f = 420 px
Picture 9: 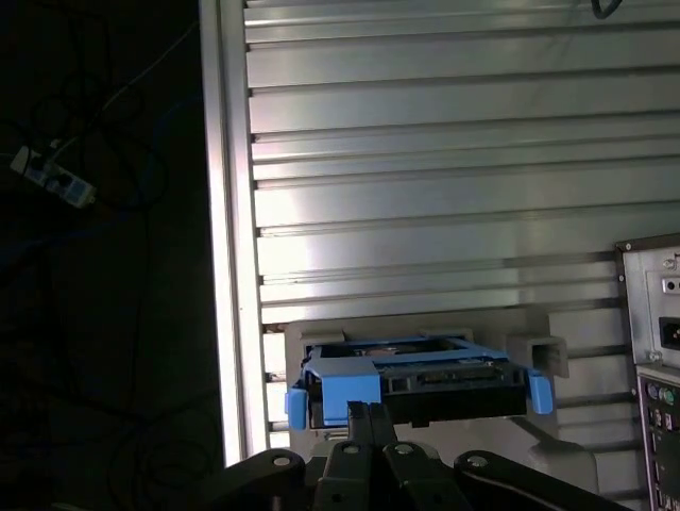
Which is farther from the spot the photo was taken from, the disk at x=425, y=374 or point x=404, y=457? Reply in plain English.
The disk at x=425, y=374 is further away.

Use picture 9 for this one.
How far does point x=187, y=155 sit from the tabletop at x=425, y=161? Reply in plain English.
Best guess: 97.2 cm.

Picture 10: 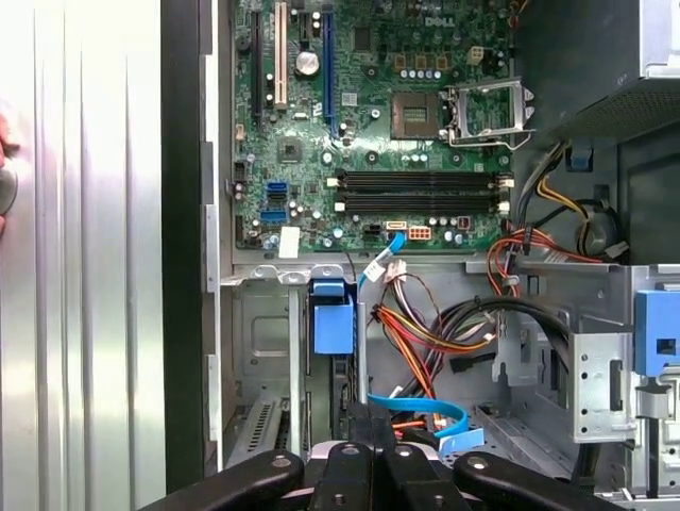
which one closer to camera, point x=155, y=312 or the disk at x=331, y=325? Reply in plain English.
The disk at x=331, y=325 is closer to the camera.

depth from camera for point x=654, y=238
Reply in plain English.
Maybe 34.9 cm.

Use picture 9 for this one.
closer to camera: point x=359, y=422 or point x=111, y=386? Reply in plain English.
Point x=359, y=422 is in front.

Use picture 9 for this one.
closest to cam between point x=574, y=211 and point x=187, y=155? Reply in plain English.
Point x=574, y=211 is closer.

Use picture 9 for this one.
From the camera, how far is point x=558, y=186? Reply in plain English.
Depth: 35.5 cm.

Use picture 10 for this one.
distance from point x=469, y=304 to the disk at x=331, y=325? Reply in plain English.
15.8 cm or so.

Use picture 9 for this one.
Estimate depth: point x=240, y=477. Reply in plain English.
I'd estimate 9.7 cm.

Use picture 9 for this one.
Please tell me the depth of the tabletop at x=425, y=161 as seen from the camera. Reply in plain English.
About 35.2 cm from the camera.

